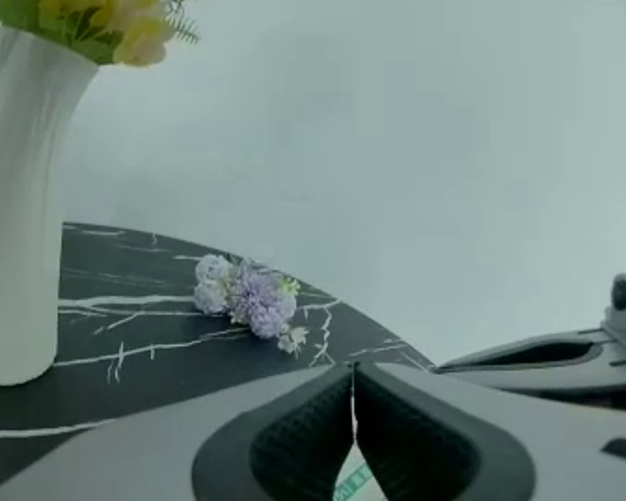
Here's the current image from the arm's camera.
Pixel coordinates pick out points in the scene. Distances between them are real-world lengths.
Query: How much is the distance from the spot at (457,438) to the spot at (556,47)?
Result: 41.3 in
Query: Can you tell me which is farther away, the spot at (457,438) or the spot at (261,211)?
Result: the spot at (261,211)
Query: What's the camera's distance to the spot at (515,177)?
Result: 24.2 in
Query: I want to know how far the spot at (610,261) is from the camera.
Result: 26.7 in
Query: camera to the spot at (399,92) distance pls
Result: 22.6 in
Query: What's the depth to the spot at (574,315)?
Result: 28.0 in
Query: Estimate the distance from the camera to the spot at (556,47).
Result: 20.6 in
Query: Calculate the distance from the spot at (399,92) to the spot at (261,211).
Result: 16.8 in
